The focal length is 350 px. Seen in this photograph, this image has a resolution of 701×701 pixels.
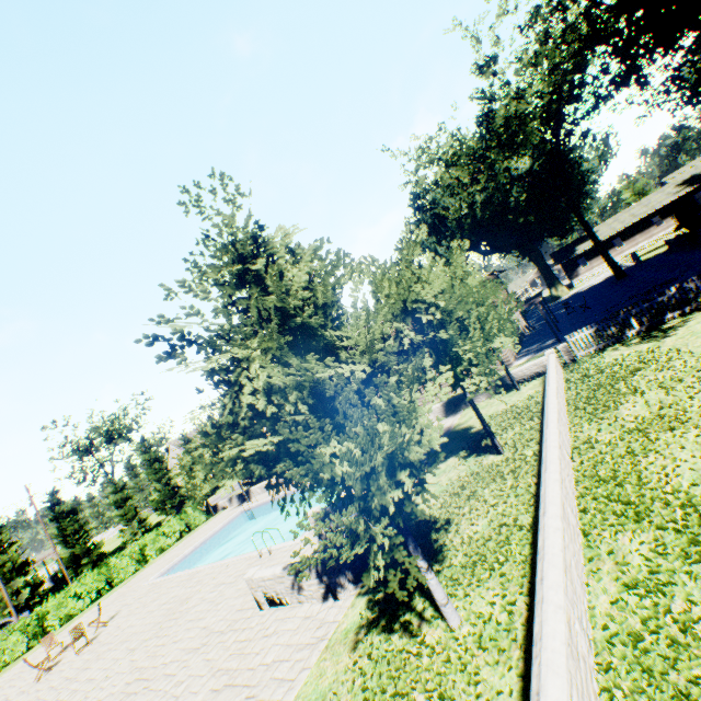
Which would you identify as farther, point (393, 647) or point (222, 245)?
point (393, 647)

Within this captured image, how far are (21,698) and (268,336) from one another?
20.6 m

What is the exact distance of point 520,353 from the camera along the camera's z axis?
88.0 feet

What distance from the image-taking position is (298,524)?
14.4 ft

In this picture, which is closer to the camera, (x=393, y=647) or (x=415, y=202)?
(x=393, y=647)

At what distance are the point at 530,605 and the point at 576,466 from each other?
410 cm

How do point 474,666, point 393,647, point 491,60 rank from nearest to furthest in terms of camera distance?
point 474,666
point 393,647
point 491,60

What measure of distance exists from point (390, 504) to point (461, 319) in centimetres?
859

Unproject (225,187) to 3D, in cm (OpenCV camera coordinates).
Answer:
(-195, -253, 544)

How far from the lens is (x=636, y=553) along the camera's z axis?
5.42 metres

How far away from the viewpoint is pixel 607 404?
419 inches

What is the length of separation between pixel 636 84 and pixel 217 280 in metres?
27.9

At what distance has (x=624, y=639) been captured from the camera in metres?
4.32

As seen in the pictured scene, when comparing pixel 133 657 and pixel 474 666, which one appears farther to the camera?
pixel 133 657

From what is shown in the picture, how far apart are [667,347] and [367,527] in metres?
13.4

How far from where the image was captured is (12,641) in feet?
69.1

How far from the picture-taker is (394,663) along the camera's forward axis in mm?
5902

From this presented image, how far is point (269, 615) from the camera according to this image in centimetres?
973

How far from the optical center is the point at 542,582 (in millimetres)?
4758

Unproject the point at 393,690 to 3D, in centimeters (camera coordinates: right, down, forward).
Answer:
(67, 529, 545)

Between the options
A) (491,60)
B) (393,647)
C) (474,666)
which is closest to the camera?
(474,666)

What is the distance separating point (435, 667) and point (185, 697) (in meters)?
6.72

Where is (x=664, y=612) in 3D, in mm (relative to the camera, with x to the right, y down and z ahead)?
(3924, 3280, 4383)
